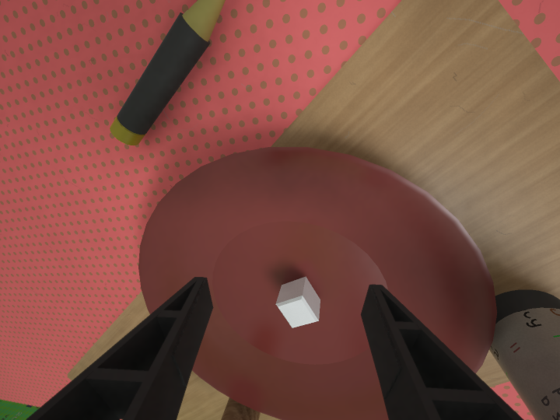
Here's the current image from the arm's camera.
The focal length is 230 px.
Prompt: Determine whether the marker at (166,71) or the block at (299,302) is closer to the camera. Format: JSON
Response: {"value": "marker"}

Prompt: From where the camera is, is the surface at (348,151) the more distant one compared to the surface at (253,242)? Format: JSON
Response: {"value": false}

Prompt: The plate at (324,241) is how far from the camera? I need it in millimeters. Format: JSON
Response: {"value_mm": 155}

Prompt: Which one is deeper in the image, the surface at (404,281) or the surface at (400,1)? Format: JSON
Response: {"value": "surface at (404,281)"}

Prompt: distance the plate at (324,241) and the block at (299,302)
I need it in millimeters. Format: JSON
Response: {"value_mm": 43}

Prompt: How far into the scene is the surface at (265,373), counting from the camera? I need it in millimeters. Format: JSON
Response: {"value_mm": 210}

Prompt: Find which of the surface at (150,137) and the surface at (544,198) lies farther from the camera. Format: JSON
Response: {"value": "surface at (150,137)"}

